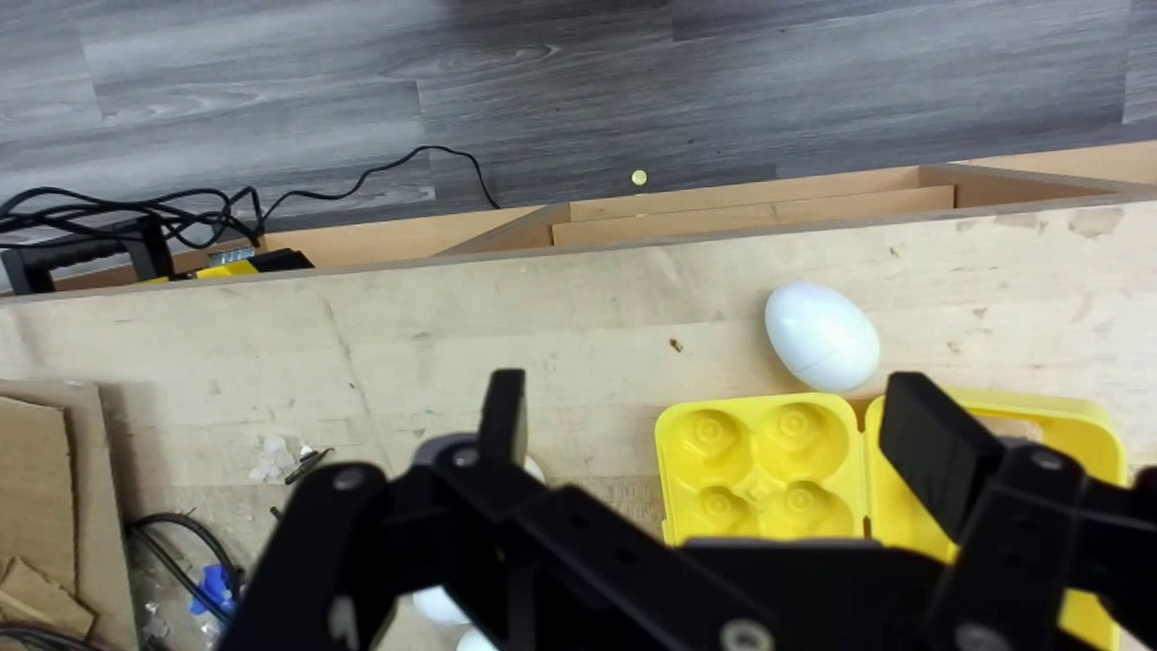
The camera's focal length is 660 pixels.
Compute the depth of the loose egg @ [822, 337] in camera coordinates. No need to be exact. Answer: It's 32 cm away.
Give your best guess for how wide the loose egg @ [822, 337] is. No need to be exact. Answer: Approximately 6 cm.
